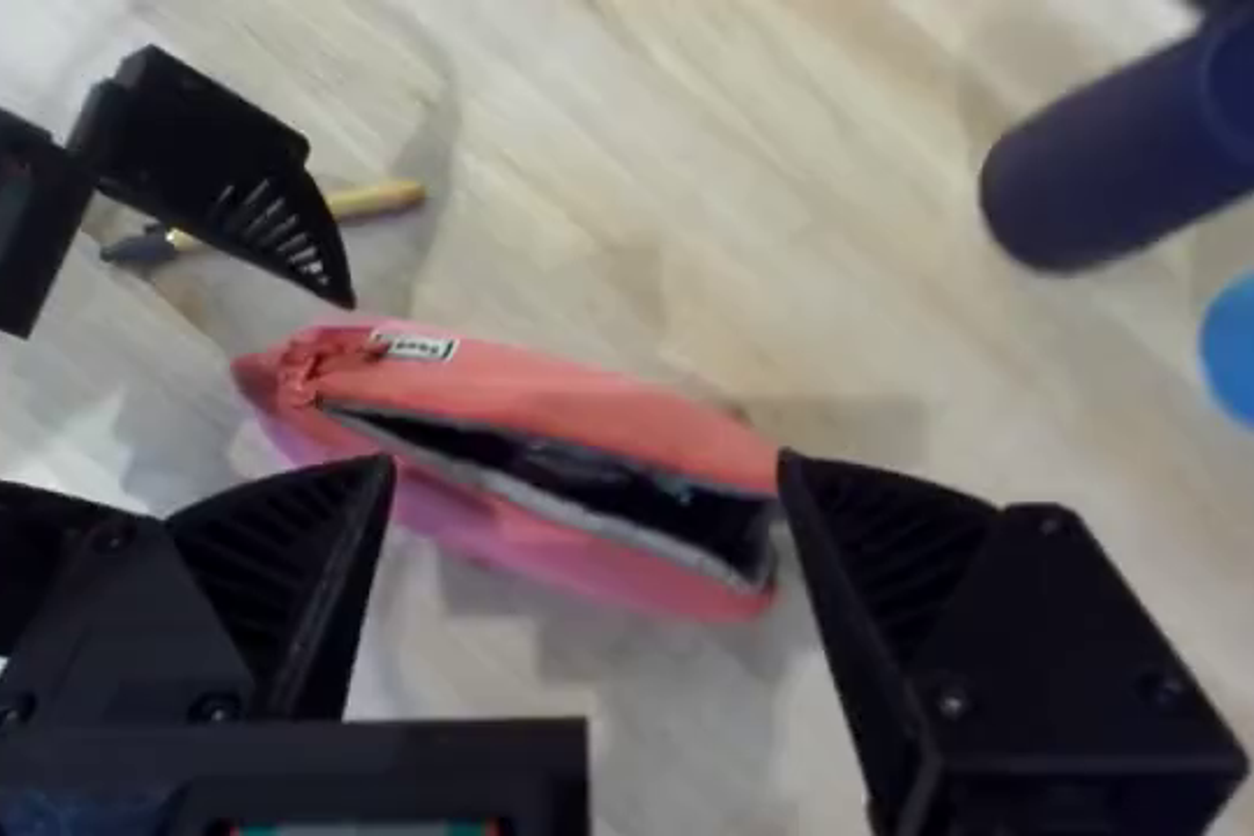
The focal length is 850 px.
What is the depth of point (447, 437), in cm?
30.2
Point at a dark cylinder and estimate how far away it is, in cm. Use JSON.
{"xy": [1164, 140], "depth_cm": 28.7}
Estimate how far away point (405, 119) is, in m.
0.39
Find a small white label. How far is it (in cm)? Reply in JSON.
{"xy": [412, 347], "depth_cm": 32.3}
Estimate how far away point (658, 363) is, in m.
0.39
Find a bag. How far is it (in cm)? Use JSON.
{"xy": [593, 484], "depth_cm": 31.3}
